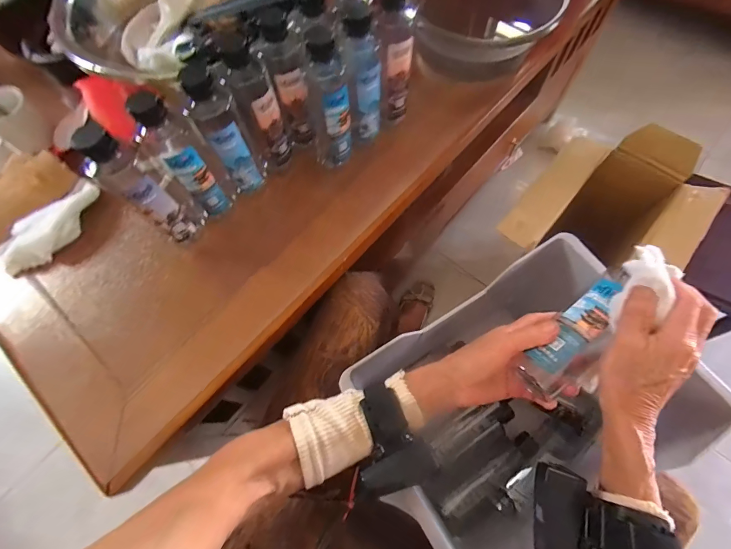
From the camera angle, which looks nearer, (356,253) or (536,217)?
(356,253)

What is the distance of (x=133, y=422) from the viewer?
15.83 inches

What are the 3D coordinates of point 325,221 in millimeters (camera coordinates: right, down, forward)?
(-57, -76, 509)

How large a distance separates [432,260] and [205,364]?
2.083ft

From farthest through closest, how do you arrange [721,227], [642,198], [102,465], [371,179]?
[721,227]
[642,198]
[371,179]
[102,465]

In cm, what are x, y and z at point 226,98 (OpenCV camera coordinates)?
(-14.8, -18.7, 37.8)

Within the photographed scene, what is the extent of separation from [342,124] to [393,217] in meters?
0.146

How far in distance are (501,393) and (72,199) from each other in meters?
0.612

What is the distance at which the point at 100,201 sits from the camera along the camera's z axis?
0.508m

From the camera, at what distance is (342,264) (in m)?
0.472

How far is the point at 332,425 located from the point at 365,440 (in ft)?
0.114

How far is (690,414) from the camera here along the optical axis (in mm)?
399

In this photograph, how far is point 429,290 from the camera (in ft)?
2.927

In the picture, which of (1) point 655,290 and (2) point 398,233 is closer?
(1) point 655,290

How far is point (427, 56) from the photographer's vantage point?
1.919 ft

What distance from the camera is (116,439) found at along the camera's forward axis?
1.289 ft

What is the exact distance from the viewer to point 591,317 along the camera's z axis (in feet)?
1.086

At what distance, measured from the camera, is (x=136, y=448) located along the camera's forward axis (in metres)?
0.392

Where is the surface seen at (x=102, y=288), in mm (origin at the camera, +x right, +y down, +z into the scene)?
(-344, 18, 464)

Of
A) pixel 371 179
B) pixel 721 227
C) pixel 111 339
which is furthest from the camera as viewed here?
pixel 721 227

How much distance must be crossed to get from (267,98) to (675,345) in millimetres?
468

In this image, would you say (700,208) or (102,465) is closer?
(102,465)

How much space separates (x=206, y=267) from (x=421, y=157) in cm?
36.1
